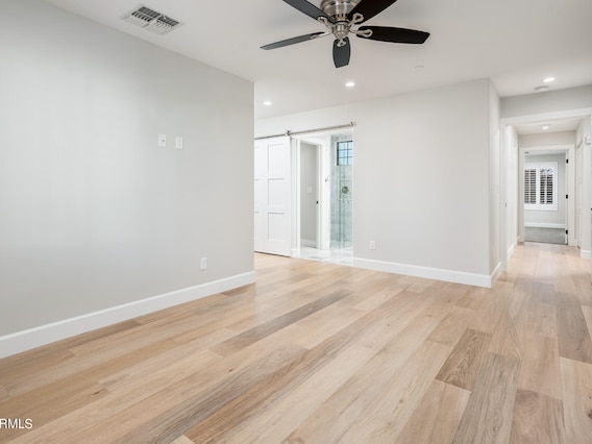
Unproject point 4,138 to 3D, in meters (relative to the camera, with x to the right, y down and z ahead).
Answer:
(-1.99, -0.57, 2.24)

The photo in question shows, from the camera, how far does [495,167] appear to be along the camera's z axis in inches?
175

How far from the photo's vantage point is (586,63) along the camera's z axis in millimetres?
3518

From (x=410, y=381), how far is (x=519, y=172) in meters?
7.39

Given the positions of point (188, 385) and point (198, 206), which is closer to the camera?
point (188, 385)

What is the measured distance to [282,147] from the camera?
19.5 ft

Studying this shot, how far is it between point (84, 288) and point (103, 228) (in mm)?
498

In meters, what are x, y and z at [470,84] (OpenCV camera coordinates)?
(2.11, -1.66, 4.05)

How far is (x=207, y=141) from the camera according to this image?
141 inches

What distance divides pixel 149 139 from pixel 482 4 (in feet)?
9.49

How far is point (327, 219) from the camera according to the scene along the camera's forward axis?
6984mm

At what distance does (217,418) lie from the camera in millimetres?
1626

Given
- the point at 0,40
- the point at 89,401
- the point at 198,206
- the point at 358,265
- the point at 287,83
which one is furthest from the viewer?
the point at 358,265

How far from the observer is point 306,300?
3512 mm

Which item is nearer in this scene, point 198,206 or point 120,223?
point 120,223

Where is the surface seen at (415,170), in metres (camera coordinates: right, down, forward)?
(1.62, -0.70, 4.54)

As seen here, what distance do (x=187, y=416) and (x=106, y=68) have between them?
2717 millimetres

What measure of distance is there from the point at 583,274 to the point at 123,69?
6132mm

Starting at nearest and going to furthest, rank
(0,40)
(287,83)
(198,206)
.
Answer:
(0,40) < (198,206) < (287,83)

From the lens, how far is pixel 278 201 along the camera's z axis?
603 centimetres

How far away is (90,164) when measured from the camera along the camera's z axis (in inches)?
105

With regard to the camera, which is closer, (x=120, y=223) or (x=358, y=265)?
(x=120, y=223)

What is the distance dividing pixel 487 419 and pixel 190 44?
3.53 metres
